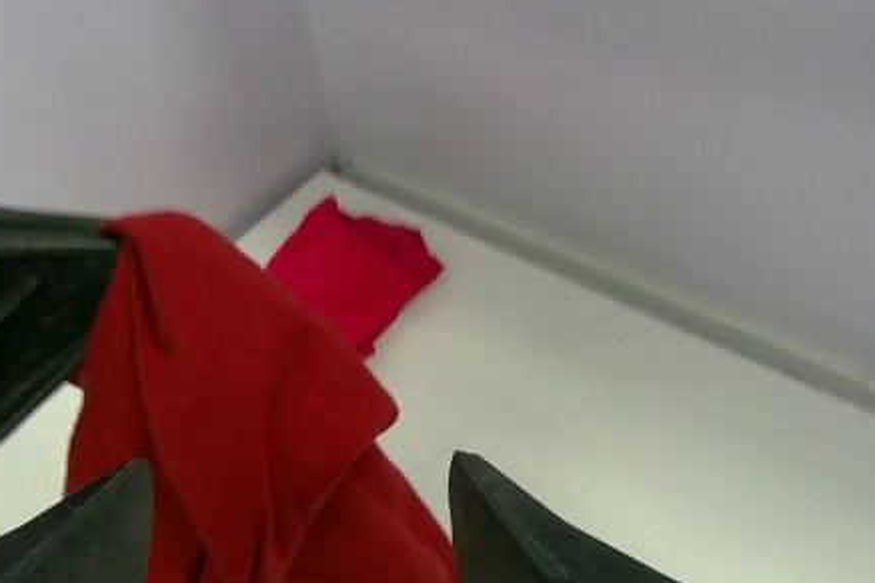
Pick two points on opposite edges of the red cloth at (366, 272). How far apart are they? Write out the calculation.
Real size ≈ 13.5 cm
Edges: (305, 220), (406, 306)
Size in pixels = √((406 − 305)² + (306 − 220)²) = 133 px
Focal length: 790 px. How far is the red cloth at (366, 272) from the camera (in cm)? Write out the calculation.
Distance = focal length × real size ÷ size in pixels = 790 × 13.5 ÷ 133 = 80.2 cm
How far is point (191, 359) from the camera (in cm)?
20.7
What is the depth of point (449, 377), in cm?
73.8
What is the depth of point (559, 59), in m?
0.675
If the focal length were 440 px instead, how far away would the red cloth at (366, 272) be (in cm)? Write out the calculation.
Distance = focal length × real size ÷ size in pixels = 440 × 13.5 ÷ 133 = 44.7 cm
